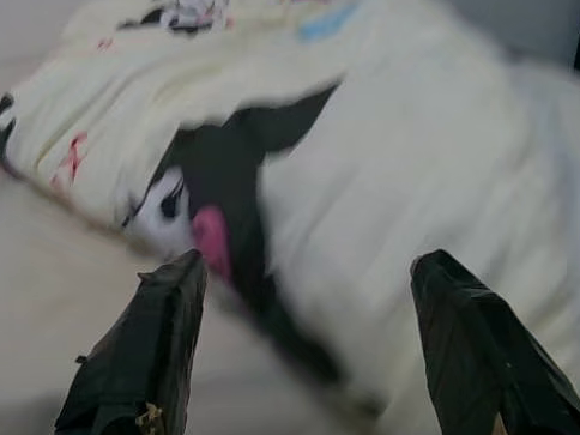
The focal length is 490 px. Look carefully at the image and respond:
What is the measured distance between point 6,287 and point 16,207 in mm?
111

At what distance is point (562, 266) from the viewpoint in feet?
0.71

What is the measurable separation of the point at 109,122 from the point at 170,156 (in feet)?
0.37

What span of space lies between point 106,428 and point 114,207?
1.040ft

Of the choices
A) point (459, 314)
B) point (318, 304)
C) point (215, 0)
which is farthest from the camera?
point (215, 0)

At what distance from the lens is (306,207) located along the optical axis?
23.9 centimetres

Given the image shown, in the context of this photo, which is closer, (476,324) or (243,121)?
(476,324)

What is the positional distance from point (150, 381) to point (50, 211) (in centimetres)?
40.6

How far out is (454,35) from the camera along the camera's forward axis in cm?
31.2

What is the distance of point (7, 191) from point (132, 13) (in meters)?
0.49

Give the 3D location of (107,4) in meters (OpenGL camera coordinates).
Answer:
(-0.336, 0.392, -0.861)

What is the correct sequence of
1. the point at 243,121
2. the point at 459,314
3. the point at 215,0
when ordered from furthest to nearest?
the point at 215,0 → the point at 243,121 → the point at 459,314

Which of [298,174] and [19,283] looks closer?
[298,174]

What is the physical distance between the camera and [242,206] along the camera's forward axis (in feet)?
0.85

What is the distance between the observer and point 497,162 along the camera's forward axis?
228 millimetres

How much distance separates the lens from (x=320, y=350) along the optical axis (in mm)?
239

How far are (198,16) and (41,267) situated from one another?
0.60 m

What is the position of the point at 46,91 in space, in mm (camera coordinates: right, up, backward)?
(-242, 125, -463)

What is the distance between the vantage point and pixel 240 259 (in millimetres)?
266

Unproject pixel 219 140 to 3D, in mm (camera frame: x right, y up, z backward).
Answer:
(-43, 47, -293)

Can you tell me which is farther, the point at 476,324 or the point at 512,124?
the point at 512,124

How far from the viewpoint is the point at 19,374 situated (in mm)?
301

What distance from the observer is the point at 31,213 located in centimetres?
42.2
